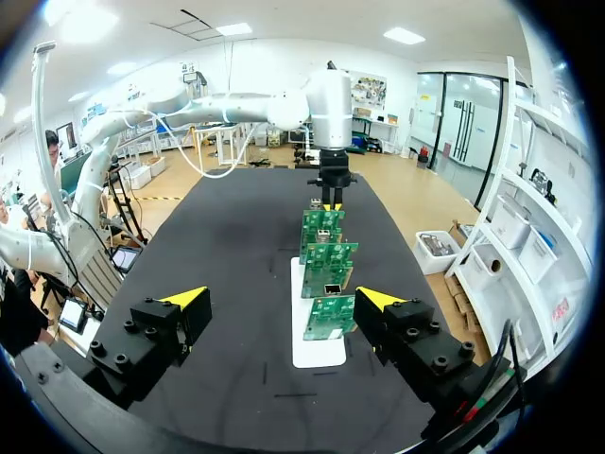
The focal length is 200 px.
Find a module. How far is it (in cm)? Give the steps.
Position in the image: (328, 269)
Edges: (304, 270), (352, 270)
Apparent size = 352 - 304 = 48 px
Actual size ≈ 6.7 cm
Depth = focal length × actual size / apparent size = 200 × 6.7 / 48 = 27.9 cm
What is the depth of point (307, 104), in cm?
41.3
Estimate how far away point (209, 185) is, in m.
0.702
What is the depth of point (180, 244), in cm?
43.4
